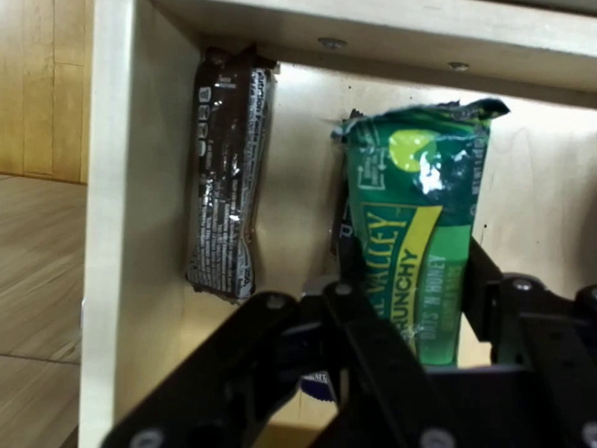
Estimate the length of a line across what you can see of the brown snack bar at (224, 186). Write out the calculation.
Real size ≈ 12.2 cm
Edge pixels: (213, 293), (239, 52)
Size in pixels = √((239 − 213)² + (293 − 52)²) = 242 px
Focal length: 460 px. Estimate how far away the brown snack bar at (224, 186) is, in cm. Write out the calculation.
Distance from the camera = focal length × real size / size in pixels = 460 × 12.2 / 242 = 23.2 cm
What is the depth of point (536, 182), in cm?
25.1
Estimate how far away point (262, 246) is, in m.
0.260
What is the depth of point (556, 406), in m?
0.075
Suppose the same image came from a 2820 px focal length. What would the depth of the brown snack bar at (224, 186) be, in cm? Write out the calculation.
Distance from the camera = focal length × real size / size in pixels = 2820 × 12.2 / 242 = 142.2 cm
